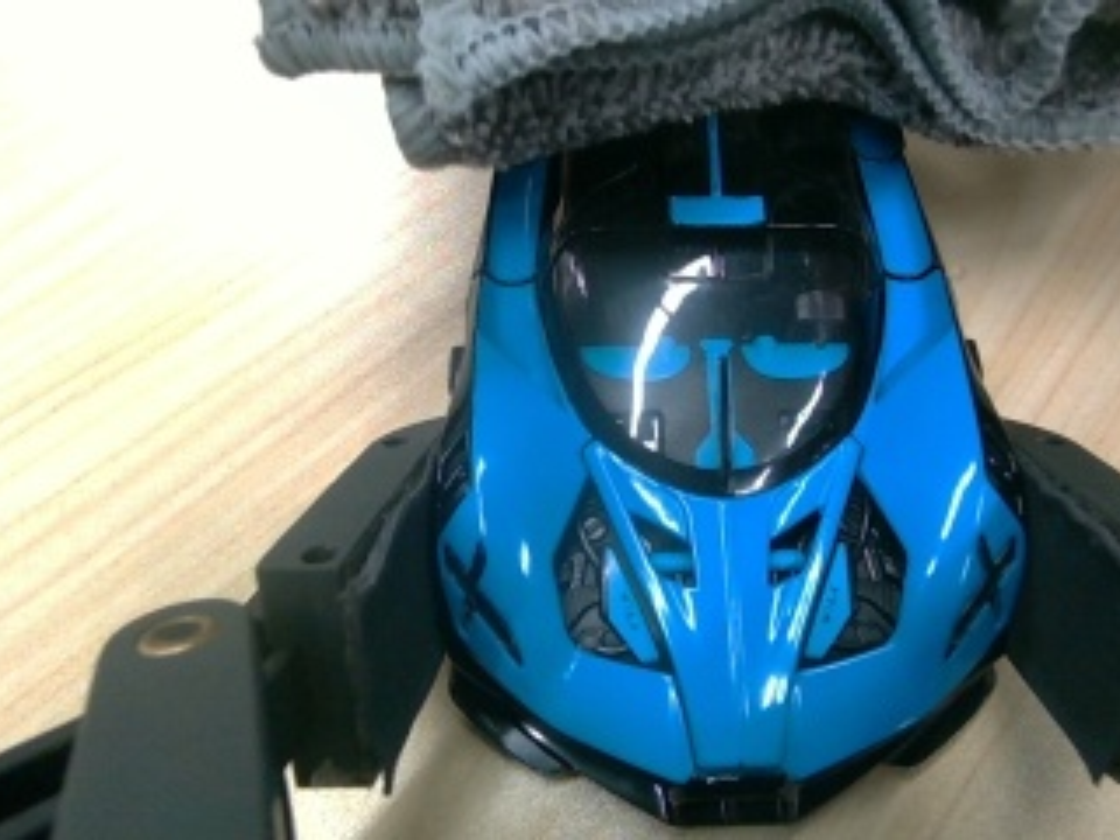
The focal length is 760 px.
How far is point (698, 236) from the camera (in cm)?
8.7
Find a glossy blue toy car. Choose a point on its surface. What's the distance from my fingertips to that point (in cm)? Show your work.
Where the fingertips would meet: at (705, 471), depth ~ 11.4 cm
Glossy blue toy car: at (729, 540), depth ~ 7.7 cm
Ahead = object depth - fingertip depth = 7.7 - 11.4 = -3.7 cm
Right of the fingertips ~ -0.1 cm
Down from the fingertips ~ 0.5 cm
Straight-line distance = sqrt(ahead**2 + right**2 + down**2) = sqrt((-3.7)**2 + (-0.1)**2 + 0.5**2) = 3.7 cm
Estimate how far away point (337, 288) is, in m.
0.13
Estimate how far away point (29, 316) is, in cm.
12.8
